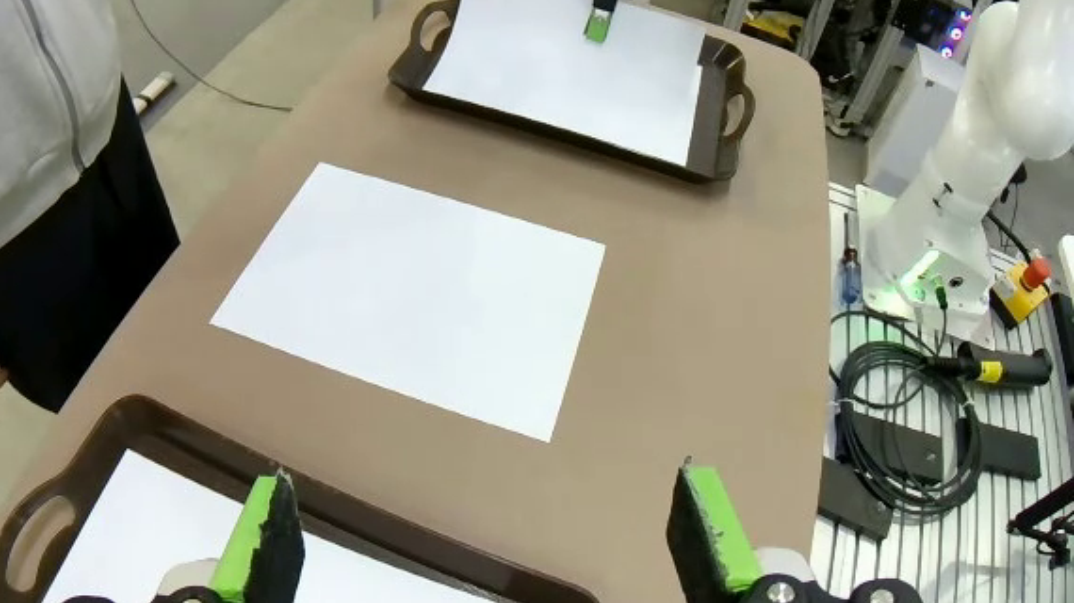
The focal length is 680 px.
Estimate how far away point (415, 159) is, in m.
0.681
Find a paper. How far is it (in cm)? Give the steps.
Location: (439, 300)
Endpoints: (262, 244), (577, 344)
Apparent span = √((577 - 262)² + (344 - 244)²) = 330 px
Physical span ≈ 29.3 cm
Depth = focal length × physical span / apparent span = 680 × 29.3 / 330 = 60.4 cm
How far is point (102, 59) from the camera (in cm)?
57.4
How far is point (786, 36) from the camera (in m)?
2.108
